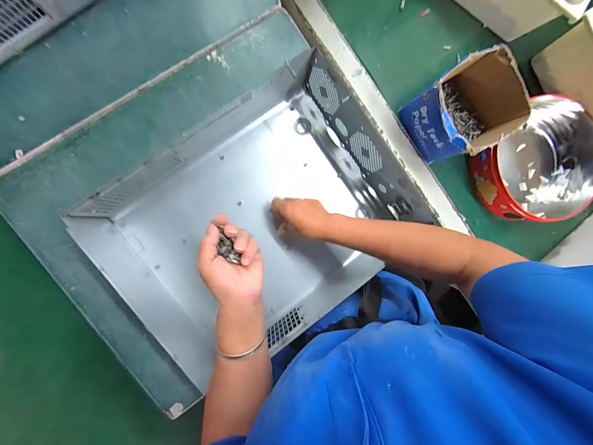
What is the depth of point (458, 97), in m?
0.398
